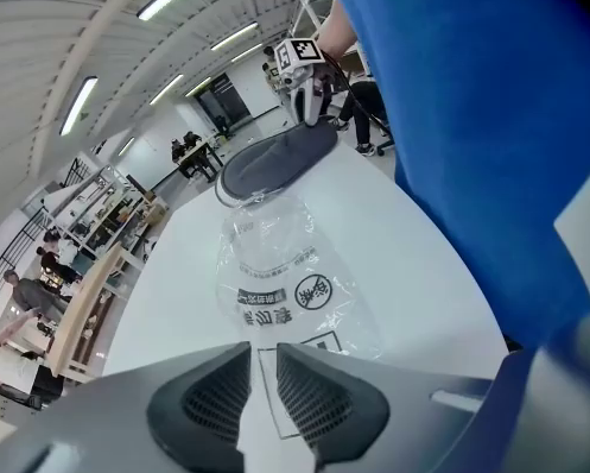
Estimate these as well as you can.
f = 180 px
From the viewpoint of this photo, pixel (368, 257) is 18.6 centimeters away.
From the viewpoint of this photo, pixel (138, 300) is 29.8 centimeters away.
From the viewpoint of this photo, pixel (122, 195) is 288.0 centimeters away.
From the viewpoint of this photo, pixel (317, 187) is 31.2 centimeters away.
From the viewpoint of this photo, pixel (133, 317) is 26.0 centimeters away.
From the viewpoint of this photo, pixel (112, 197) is 263.7 centimeters away.
